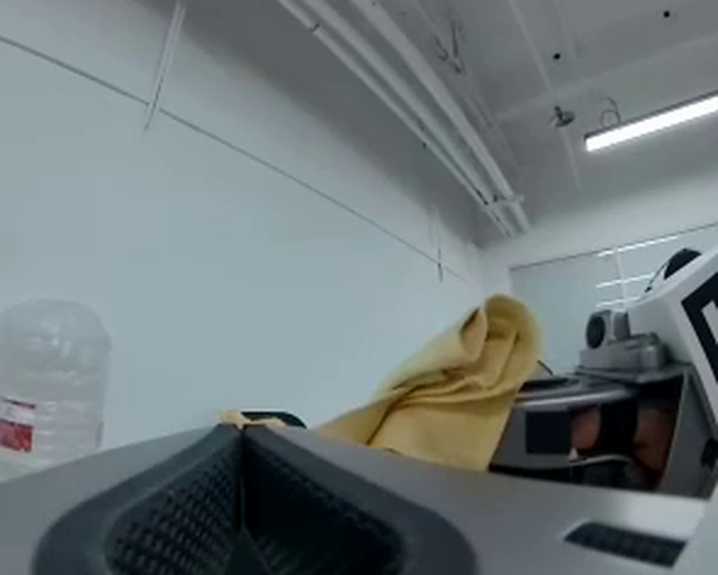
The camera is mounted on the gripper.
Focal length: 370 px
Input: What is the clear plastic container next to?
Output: The pale wall
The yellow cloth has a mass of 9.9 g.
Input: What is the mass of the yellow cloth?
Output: The yellow cloth has a mass of 9.9 g.
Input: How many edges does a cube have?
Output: Twelve edges
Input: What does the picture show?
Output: A low, tilted view of a room with a pale wall, ceiling pipes and a bright light, with a clear plastic container, draped fabric and some equipment behind a dark gripper.
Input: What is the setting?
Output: An indoor workspace or lab
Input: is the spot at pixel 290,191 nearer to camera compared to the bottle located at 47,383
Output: No
